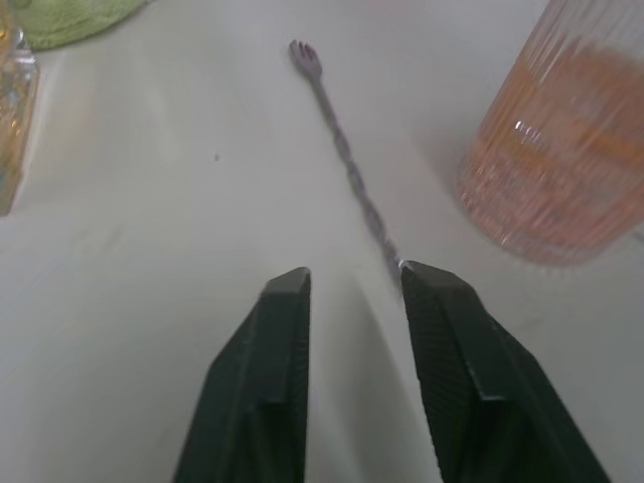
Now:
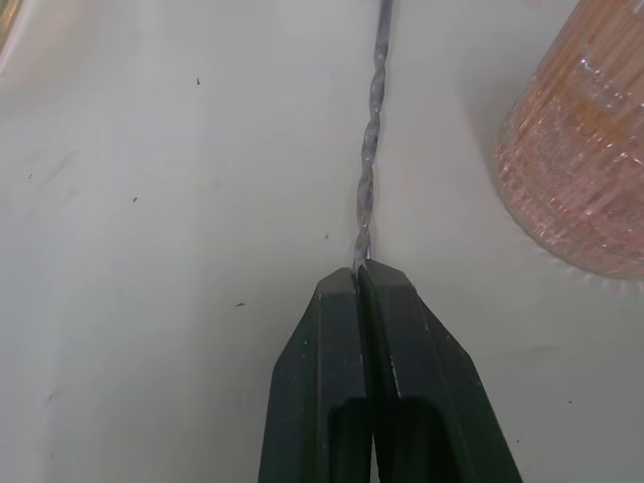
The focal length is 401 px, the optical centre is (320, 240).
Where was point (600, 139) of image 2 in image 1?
[539, 173]
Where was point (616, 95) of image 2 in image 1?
[545, 143]
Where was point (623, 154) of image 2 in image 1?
[553, 177]
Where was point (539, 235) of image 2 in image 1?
[505, 244]
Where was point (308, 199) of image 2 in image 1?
[336, 238]
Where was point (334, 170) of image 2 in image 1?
[349, 214]
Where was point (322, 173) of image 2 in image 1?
[341, 218]
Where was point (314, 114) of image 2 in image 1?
[321, 174]
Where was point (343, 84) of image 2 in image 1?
[337, 151]
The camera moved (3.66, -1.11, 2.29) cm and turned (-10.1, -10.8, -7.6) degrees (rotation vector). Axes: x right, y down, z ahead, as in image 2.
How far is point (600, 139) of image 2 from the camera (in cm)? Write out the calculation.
Same point in image 1: (539, 173)
Lens distortion: small
Corrected for the turn = (539, 173) rotated by (10.1, 10.8, 7.6) degrees = (677, 124)
Parallax in x = 677 - 600 = 77 px
Pixels from centre = 677 - 320 = 357 px
Depth = (focal length * move right - pixels from centre * move ahead) / parallax = (401 * 3.66 - 357 * 2.29) / 77 = (1467.66 - 817.53) / 77 = 650.13 / 77 = 8.4 cm
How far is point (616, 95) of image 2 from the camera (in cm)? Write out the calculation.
Same point in image 1: (545, 143)
Lens distortion: small
Corrected for the turn = (545, 143) rotated by (10.1, 10.8, 7.6) degrees = (695, 87)
Parallax in x = 695 - 616 = 79 px
Pixels from centre = 695 - 320 = 375 px
Depth = (focal length * move right - pixels from centre * move ahead) / parallax = (401 * 3.66 - 375 * 2.29) / 79 = (1467.66 - 858.75) / 79 = 608.91 / 79 = 7.7 cm
